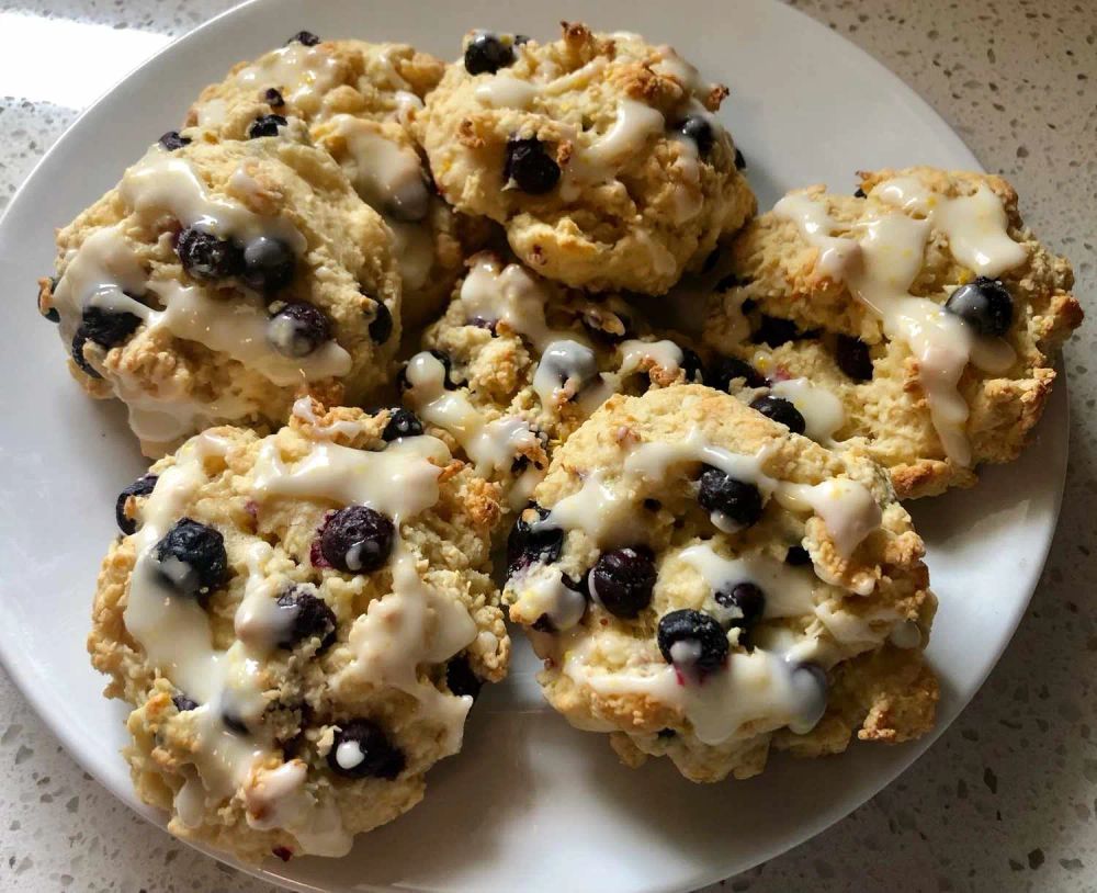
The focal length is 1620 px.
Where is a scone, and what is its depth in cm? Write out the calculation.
Pixel: (298, 629)
Endpoints: (216, 846), (381, 411)
Size in the image = √((381 - 216)² + (846 - 411)²) = 465 px
Physical size ≈ 8.3 cm
Distance from the camera = focal length · physical size / size in the image = 1620 · 8.3 / 465 = 28.9 cm
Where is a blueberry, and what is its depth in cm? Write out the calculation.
Pixel: (364, 752)
Endpoints: (331, 742), (404, 765)
Size in the image = √((404 - 331)² + (765 - 742)²) = 77 px
Physical size ≈ 1.3 cm
Distance from the camera = focal length · physical size / size in the image = 1620 · 1.3 / 77 = 27.4 cm
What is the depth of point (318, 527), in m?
0.293
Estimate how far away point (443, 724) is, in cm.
29.1
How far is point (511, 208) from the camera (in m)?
0.325
